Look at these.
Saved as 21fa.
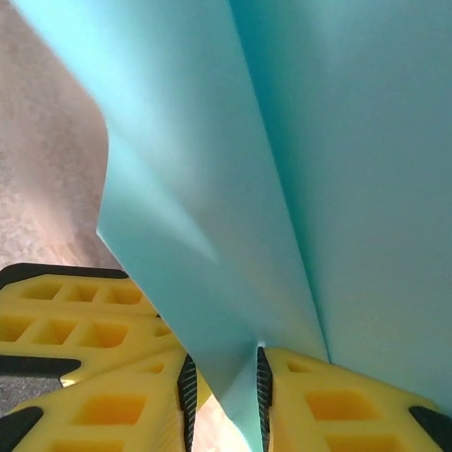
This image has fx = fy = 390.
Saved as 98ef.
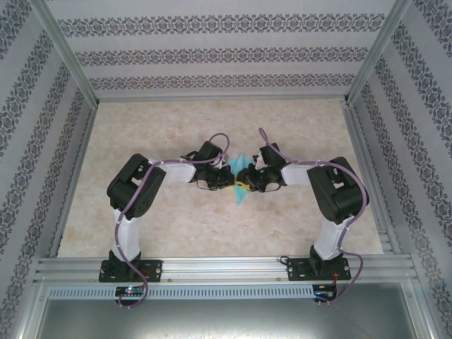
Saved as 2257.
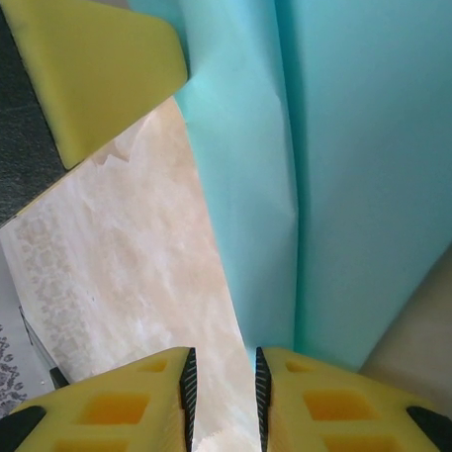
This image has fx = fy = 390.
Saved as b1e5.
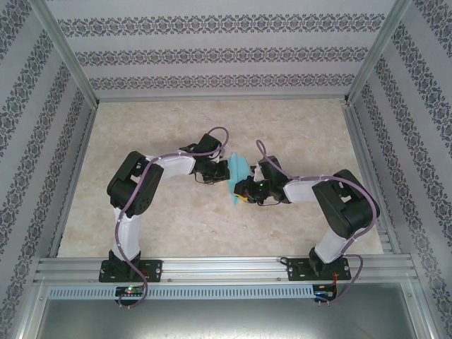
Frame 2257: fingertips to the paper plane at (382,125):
Right 3 cm, up 6 cm, back 1 cm.
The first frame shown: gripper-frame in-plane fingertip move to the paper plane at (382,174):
Right 2 cm, up 5 cm.
